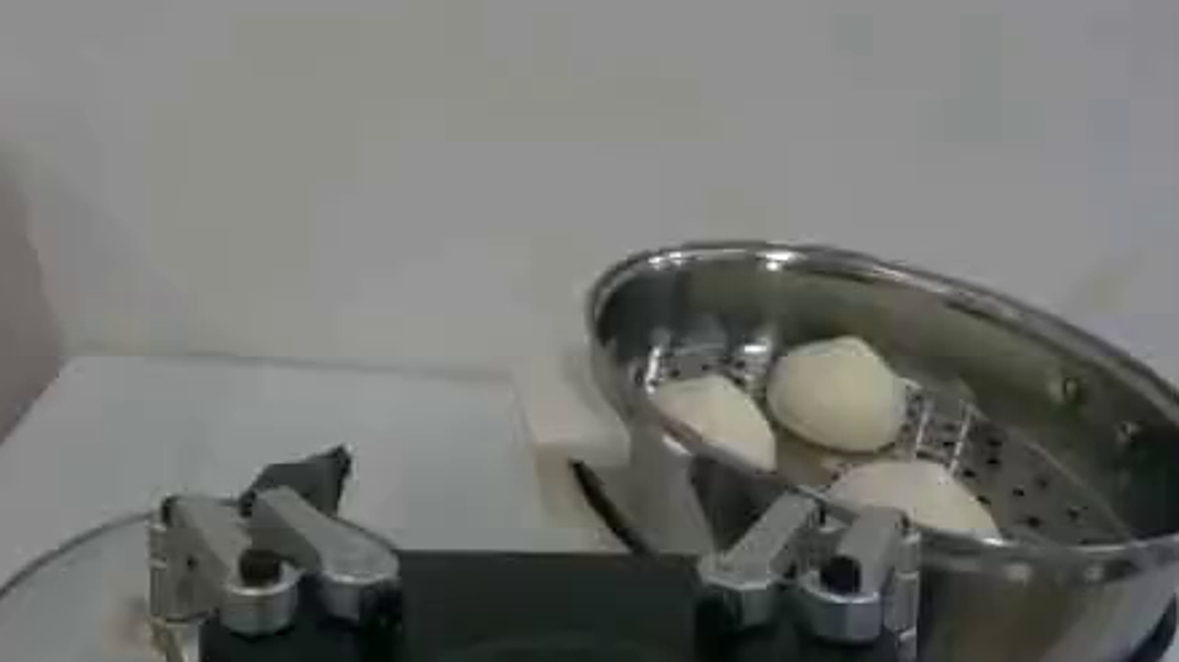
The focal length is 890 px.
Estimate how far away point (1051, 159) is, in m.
0.729
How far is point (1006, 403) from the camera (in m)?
0.519
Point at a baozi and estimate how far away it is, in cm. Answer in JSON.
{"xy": [837, 392], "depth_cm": 48.3}
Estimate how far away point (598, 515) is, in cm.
41.9
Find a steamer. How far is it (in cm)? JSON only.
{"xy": [1078, 558], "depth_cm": 30.6}
